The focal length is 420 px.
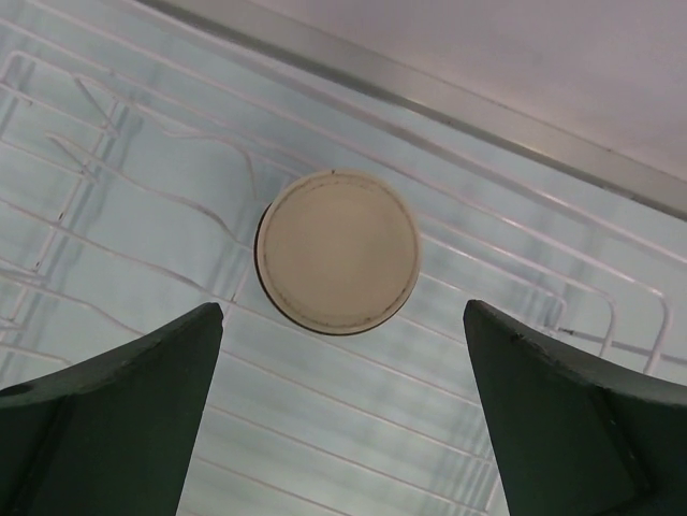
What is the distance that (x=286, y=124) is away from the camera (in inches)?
10.30

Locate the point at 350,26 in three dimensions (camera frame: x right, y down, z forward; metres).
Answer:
(0.002, -0.142, 0.252)

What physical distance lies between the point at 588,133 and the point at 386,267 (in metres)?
0.186

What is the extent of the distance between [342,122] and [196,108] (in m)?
0.091

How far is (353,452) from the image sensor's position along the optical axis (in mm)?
264

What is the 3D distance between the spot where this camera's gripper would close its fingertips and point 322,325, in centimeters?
1.5

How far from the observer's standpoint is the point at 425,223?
26.7cm

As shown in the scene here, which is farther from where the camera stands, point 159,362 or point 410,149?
point 410,149

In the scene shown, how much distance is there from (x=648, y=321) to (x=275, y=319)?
246 millimetres

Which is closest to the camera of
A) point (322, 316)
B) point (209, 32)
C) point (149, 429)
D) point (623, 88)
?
point (149, 429)

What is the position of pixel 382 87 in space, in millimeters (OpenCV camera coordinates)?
(22, -109, 263)

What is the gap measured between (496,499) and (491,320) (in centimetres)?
20.8

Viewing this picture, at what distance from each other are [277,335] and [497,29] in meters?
0.214

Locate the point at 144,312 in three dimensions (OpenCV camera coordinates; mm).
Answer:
(-125, 31, 257)

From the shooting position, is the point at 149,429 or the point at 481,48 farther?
the point at 481,48

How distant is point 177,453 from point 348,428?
0.168 metres

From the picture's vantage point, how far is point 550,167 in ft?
0.887

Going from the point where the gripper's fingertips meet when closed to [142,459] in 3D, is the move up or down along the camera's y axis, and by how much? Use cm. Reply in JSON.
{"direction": "down", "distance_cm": 2.7}

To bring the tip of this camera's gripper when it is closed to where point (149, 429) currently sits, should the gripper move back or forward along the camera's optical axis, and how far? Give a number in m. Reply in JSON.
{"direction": "back", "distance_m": 0.053}

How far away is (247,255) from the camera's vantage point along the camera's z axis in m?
0.260

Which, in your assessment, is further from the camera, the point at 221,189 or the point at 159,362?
the point at 221,189

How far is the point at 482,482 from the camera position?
26.9 cm

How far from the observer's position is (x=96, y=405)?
3.02 inches

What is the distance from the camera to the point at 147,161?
0.257m

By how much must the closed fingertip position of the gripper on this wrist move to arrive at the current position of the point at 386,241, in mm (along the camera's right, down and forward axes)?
(17, -25, 13)

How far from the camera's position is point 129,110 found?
0.256m

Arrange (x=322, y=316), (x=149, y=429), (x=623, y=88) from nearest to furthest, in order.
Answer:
(x=149, y=429) < (x=322, y=316) < (x=623, y=88)
